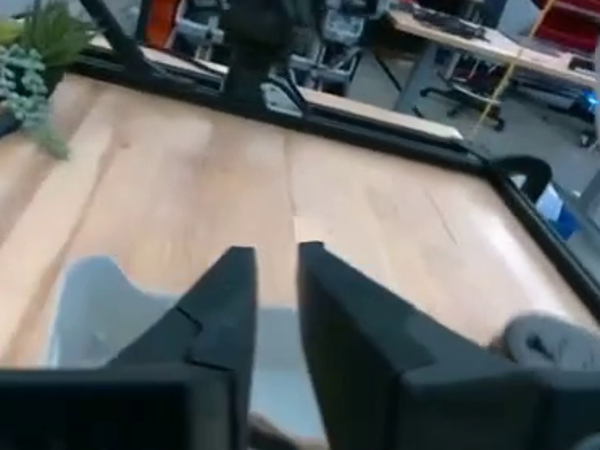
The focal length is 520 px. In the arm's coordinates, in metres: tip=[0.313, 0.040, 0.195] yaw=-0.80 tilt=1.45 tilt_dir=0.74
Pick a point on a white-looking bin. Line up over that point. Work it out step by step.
White-looking bin: pixel (108, 310)
Spot straight below the gripper: below the picture
Gap right in the picture ≈ -0.042 m
Gap up in the picture ≈ 0.139 m
Picture right, in the arm's axes = (cos(yaw), sin(yaw)) = (cos(-0.80), sin(-0.80)) = (0.697, -0.717)
Picture up, in the arm's axes = (-sin(yaw), cos(yaw)) = (0.717, 0.697)
Move = gap right × picture right + gap up × picture up = -0.042 × (0.697, -0.717) + 0.139 × (0.717, 0.697) = (0.070, 0.127) m
New position = tip + move = (0.313, 0.040) + (0.070, 0.127) = (0.383, 0.167) m
Distance to move = √(0.070² + 0.127²) = 0.145 m
Lined up already (within 0.02 m)? 0.145 ≥ 0.02, so no
